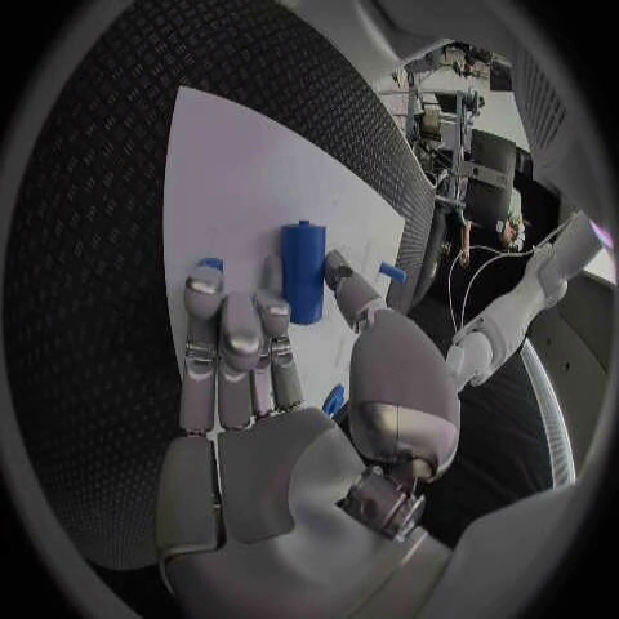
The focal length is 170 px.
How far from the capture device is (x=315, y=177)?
0.423 ft

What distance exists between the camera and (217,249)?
9.8cm

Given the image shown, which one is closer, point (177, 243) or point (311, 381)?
point (177, 243)

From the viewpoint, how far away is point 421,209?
0.387 m

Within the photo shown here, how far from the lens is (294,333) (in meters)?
0.176

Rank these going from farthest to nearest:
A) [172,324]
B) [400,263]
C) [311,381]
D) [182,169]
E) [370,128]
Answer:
[400,263] → [311,381] → [370,128] → [172,324] → [182,169]

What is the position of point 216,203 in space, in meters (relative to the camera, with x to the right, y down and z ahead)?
(-0.053, -0.050, 0.088)

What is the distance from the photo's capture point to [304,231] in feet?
0.387

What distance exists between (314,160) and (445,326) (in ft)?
7.972

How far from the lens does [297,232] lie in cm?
11.8

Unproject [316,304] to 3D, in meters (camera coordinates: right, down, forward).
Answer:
(0.009, -0.002, 0.139)

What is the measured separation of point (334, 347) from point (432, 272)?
1.552 m

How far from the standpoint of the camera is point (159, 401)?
97mm

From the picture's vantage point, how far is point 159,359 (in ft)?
0.300

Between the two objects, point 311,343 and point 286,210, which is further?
point 311,343

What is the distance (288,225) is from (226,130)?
6.9 cm

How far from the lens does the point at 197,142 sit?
0.067 meters

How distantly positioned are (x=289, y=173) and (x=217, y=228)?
0.062 metres

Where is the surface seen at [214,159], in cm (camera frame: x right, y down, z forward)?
(-5.2, -6.9, 7.7)

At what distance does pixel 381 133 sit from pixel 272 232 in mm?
194

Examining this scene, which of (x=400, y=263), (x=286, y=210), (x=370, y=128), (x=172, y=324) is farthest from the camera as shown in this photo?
(x=400, y=263)

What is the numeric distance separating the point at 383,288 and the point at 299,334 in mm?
221
